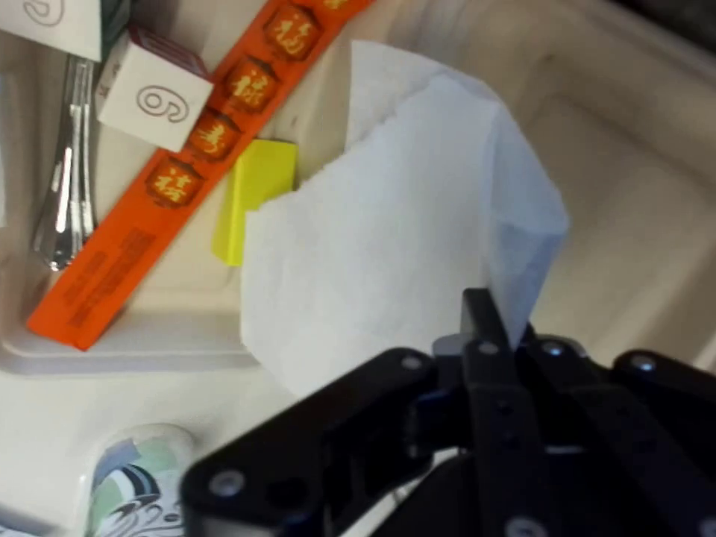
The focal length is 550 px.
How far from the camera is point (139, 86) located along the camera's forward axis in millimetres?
192

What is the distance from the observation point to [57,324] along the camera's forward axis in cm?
25.7

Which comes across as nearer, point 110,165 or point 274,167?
point 110,165

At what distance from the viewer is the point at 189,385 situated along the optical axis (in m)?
0.345

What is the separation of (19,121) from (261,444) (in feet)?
0.538

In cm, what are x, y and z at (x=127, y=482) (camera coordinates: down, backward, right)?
(12.3, -32.1, -13.2)

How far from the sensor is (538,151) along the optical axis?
0.788 ft

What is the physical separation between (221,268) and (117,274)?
0.052 m

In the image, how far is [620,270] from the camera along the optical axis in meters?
0.226

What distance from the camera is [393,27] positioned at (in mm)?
219

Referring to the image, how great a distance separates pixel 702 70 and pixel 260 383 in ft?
0.981

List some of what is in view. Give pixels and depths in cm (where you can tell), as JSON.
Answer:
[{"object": "open takeout box", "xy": [189, 340], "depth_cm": 29.5}, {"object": "white tissue", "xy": [382, 245]}, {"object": "small white box", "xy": [154, 98], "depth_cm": 19.6}, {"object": "shiny silver handle", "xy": [73, 186], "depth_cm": 23.6}, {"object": "orange sleeve", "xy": [207, 145], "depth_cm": 23.7}]

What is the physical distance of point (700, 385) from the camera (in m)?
0.108

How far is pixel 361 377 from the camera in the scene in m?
0.114

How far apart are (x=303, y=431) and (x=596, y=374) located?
0.210 ft

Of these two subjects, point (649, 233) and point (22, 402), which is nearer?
point (649, 233)

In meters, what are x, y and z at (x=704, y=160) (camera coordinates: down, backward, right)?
(-0.040, -0.196, 0.128)

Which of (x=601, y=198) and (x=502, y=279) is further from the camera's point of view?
(x=601, y=198)
